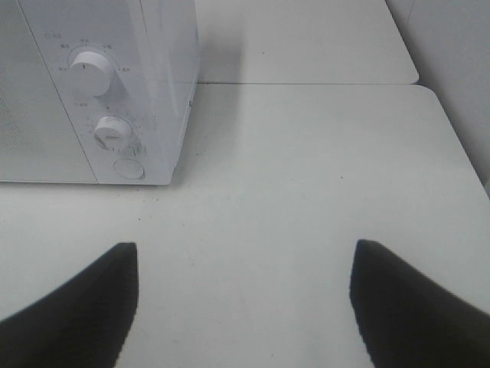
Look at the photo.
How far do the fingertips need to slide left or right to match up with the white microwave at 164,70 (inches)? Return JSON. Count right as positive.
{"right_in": -3.3}
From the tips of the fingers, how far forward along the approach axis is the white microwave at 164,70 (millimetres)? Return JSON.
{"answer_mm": 349}
